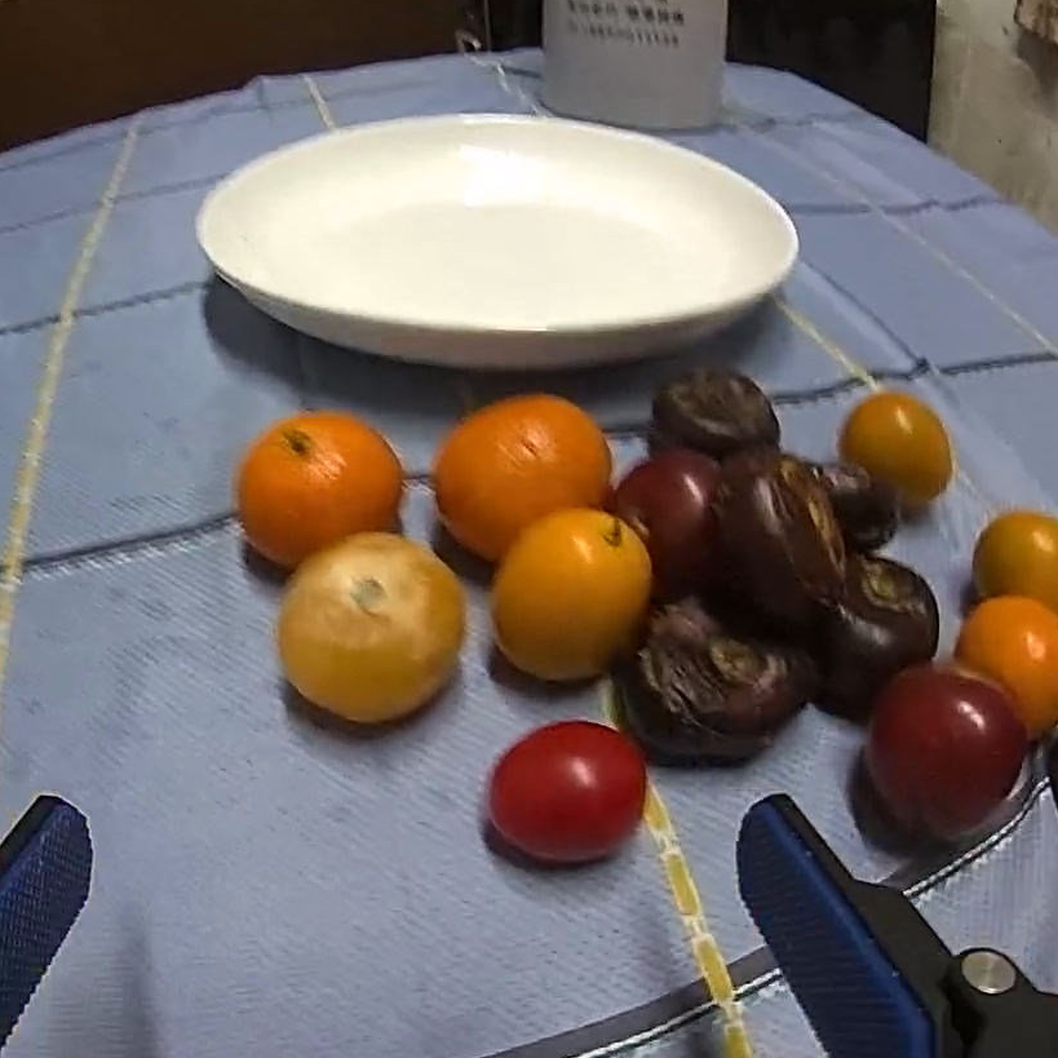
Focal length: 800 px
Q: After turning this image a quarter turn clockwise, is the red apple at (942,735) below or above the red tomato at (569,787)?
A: below
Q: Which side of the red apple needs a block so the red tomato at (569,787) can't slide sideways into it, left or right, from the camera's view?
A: left
